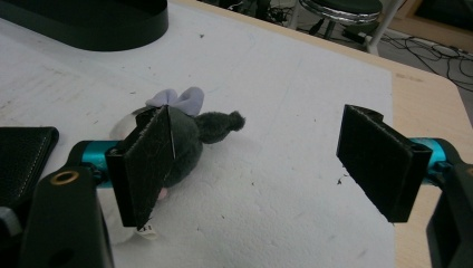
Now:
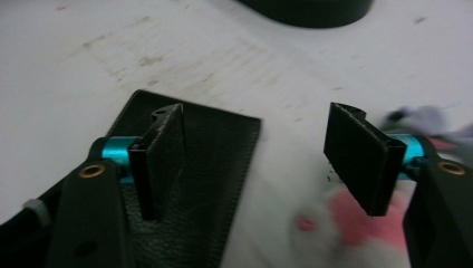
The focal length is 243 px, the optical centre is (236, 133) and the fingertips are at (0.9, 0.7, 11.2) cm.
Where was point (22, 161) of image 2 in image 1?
out of view
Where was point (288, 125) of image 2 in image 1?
[85, 128]
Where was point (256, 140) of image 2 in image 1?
[52, 145]
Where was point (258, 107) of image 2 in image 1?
[57, 120]
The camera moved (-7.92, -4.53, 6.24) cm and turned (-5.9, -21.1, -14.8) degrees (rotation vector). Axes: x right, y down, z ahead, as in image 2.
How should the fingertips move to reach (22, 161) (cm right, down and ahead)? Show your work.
Match in image 1: out of view, so can't triangulate
Depth ≈ 16.9 cm
Right of the camera = (x - centre x) * depth / focal length = (22 - 236) * 16.9 / 243 = -14.9 cm
Down from the camera = (y - centre y) * depth / focal length = (161 - 133) * 16.9 / 243 = 1.9 cm
From the fingertips = (right, down, depth) - fingertips = (-14.9, 1.9, 16.9) - (0.9, 0.7, 11.2) = (-15.8, 1.2, 5.7) cm
If I closed now, would that point be between the fingertips? no
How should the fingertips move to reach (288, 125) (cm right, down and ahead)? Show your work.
Match in image 1: (85, 128)
Lens distortion: small
Without the rotation = (85, 128) rotated by (5.9, 21.1, 14.8) degrees = (196, 82)
Parallax in x = 196 - 288 = -92 px
Pixels from centre = 196 - 236 = -40 px
Depth = (focal length * move right - pixels from centre * move ahead) / parallax = (243 * (-7.92) - (-40) * 6.24) / (-92) = (-1924.56 - (-249.6)) / (-92) = -1674.96 / (-92) = 18.2 cm
Right of the camera = (x - centre x) * depth / focal length = (288 - 236) * 18.2 / 243 = 3.9 cm
Down from the camera = (y - centre y) * depth / focal length = (125 - 133) * 18.2 / 243 = -0.6 cm
From the fingertips = (right, down, depth) - fingertips = (3.9, -0.6, 18.2) - (0.9, 0.7, 11.2) = (3.0, -1.3, 7.0) cm
If I closed now, would that point be between the fingertips? no
